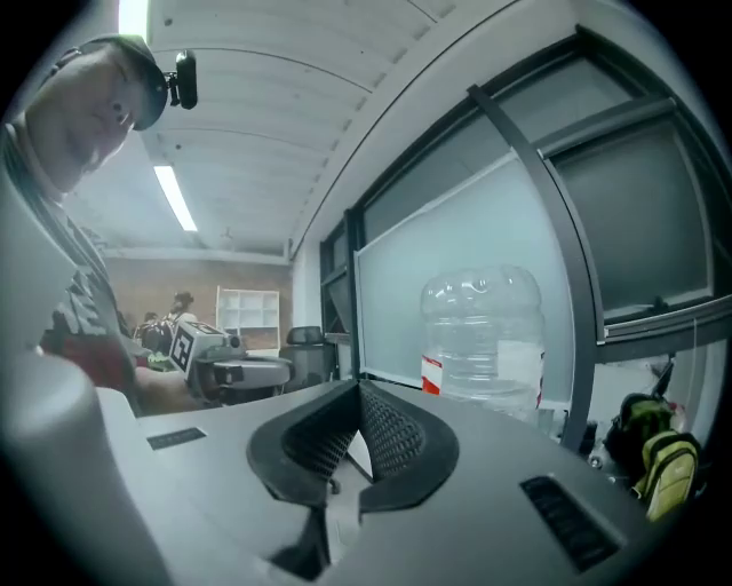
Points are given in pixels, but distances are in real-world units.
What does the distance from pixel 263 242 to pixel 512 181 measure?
345.6cm

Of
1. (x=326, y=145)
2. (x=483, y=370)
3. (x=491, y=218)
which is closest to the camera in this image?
(x=483, y=370)

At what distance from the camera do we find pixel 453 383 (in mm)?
244

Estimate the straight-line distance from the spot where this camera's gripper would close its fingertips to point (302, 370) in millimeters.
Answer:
1494

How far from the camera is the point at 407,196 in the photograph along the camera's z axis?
4.332 feet

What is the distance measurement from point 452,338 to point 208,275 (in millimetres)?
3619

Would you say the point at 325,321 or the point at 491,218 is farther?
the point at 325,321

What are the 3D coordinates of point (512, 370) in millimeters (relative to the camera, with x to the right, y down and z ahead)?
(223, 117, 203)

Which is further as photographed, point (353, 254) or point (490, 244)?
point (353, 254)

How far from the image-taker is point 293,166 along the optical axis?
1.502 meters

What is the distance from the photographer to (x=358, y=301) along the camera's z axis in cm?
176.3

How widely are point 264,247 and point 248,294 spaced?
0.922 m

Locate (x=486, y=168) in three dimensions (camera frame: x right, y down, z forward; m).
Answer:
(0.665, -0.681, 0.715)

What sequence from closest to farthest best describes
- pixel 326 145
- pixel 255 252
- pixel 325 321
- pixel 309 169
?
pixel 326 145 → pixel 309 169 → pixel 325 321 → pixel 255 252

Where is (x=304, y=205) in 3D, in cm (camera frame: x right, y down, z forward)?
(-82.4, -119.2, 214.8)

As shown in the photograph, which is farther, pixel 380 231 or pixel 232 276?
pixel 232 276

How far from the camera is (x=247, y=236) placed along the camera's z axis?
2.573 m

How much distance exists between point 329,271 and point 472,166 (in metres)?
2.189

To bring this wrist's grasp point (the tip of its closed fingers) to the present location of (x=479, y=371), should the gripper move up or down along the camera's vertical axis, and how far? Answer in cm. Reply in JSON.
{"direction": "down", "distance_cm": 6.7}

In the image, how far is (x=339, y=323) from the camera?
8.175 ft

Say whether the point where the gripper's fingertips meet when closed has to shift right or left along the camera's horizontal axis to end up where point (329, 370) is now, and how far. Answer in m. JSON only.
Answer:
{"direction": "left", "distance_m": 0.288}

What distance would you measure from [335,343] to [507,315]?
218.8 cm

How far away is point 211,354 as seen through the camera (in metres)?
0.180

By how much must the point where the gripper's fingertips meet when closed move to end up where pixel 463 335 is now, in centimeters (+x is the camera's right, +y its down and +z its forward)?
(16.3, 1.5, 14.2)

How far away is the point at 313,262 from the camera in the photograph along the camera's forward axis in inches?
100.28

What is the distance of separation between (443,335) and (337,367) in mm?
2257

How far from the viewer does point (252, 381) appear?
175 millimetres
